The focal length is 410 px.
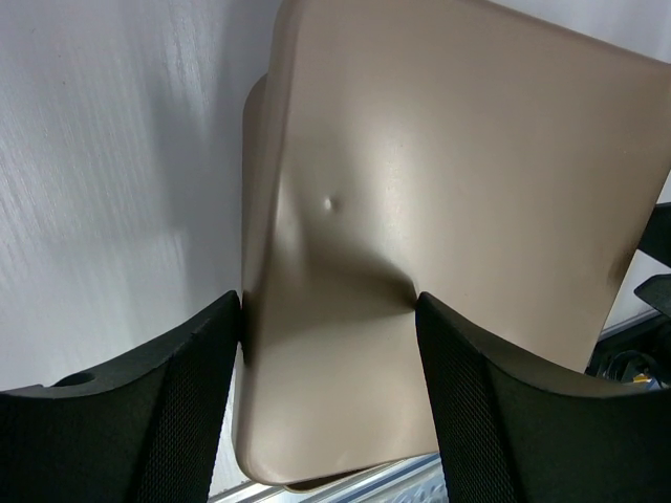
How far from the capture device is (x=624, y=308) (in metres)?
0.38

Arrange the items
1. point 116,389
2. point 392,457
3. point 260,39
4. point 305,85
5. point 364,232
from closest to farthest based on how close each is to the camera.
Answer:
point 116,389 < point 305,85 < point 364,232 < point 260,39 < point 392,457

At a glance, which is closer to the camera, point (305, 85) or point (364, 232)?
point (305, 85)

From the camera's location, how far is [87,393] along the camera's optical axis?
0.06 meters

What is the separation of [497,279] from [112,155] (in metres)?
0.15

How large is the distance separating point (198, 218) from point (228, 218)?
0.01 metres

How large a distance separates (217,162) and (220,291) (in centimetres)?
6.1

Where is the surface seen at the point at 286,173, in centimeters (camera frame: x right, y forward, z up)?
(-1.4, 11.9, 2.3)

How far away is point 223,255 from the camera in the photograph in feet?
0.61

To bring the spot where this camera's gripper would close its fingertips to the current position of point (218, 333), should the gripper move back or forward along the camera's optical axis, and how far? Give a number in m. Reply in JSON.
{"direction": "back", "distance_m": 0.033}

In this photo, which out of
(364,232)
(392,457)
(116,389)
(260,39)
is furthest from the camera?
(392,457)

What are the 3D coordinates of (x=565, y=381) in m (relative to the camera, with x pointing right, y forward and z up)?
(0.042, 0.075, -0.024)

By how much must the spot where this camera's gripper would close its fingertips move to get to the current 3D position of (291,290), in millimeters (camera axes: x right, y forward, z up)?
(-11, -16, 6)

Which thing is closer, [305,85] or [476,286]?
[305,85]

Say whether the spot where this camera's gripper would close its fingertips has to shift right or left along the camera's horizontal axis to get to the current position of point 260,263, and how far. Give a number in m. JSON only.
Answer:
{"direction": "left", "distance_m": 0.020}

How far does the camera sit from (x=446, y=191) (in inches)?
5.52

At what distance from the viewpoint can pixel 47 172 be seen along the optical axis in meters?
0.14

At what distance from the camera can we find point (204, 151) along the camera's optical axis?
0.16 m

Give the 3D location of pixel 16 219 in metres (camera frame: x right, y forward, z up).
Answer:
(-0.114, 0.145, 0.012)

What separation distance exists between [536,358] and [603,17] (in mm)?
225

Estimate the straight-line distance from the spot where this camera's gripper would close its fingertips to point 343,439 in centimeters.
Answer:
5.8

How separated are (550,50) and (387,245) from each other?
8.6 cm

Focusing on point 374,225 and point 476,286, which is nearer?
point 374,225

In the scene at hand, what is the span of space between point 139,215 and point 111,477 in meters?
0.12

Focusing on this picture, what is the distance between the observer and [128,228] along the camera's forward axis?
0.16 meters

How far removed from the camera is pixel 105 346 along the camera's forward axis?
0.589 feet

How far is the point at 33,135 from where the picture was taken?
13.8 centimetres
